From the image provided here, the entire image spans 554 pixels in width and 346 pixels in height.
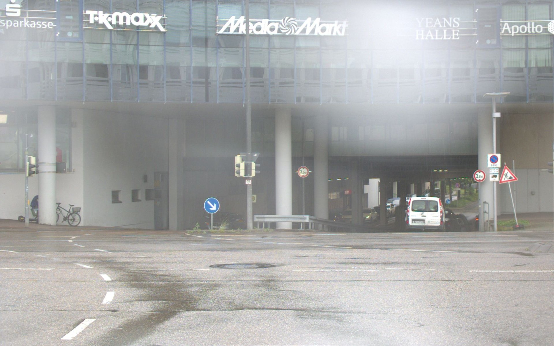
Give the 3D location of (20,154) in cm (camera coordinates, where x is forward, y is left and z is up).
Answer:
(4696, 1208, 73)

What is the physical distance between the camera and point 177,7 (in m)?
44.5

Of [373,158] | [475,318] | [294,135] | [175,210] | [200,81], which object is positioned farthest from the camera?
[373,158]

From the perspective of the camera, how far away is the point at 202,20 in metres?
44.8

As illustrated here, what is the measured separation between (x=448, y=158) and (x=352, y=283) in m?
50.7

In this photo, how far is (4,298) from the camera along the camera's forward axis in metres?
12.9

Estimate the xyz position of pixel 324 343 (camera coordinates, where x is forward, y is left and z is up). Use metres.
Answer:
(8.97, -0.44, -1.57)

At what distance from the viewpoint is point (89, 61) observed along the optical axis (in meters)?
43.0

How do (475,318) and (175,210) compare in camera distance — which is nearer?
(475,318)

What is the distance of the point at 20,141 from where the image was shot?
46960mm

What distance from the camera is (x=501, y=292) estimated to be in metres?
13.4

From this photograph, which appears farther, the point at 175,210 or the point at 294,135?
the point at 175,210

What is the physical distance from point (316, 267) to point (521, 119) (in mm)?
38226

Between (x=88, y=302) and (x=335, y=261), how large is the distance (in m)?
7.50

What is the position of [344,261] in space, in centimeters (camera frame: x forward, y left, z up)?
(1905, -134, -176)

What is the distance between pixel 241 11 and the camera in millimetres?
45074

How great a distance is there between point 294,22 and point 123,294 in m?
32.6

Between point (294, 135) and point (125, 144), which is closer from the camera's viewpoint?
point (294, 135)

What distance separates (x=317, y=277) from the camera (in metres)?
16.0

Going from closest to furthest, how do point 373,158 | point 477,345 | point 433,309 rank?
point 477,345 → point 433,309 → point 373,158

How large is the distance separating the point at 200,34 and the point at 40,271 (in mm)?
28092

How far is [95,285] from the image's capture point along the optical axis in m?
14.5

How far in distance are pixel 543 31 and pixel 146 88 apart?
1829 centimetres
